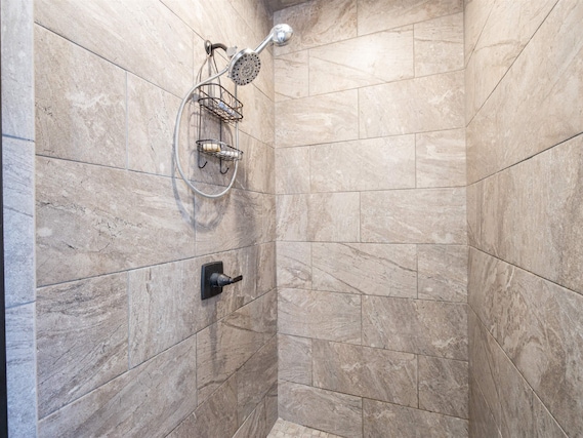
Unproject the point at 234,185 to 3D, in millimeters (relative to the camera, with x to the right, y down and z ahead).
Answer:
(-282, -166, 1300)

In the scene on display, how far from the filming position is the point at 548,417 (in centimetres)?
61

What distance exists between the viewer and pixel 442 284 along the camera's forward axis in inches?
55.8

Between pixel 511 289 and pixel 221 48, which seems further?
pixel 221 48

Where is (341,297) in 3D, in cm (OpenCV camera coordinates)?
(30, 47, 158)

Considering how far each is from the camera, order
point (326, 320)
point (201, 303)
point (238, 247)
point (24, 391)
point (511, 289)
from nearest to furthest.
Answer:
point (24, 391) < point (511, 289) < point (201, 303) < point (238, 247) < point (326, 320)

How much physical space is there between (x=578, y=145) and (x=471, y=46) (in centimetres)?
102

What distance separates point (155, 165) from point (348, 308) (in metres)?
1.27

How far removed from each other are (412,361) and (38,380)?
155 cm

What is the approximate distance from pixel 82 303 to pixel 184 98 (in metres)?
0.70

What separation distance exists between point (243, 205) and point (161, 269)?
578mm

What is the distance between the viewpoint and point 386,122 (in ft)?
4.91

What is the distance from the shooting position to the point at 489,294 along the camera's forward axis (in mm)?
1036

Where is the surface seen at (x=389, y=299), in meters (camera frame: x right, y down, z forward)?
(0.55, 0.45, 1.50)

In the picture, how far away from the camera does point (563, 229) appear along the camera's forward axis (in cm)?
57

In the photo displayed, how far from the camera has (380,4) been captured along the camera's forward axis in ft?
4.95

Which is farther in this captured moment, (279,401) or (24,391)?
(279,401)

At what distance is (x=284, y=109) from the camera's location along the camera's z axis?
5.61 ft

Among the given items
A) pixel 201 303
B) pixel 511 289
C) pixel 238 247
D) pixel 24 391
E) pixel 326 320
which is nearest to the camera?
pixel 24 391

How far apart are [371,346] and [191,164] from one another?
1353 mm

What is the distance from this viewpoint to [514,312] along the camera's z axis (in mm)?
802

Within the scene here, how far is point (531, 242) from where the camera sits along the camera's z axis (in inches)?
27.5

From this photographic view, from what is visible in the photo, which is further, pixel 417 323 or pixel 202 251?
pixel 417 323
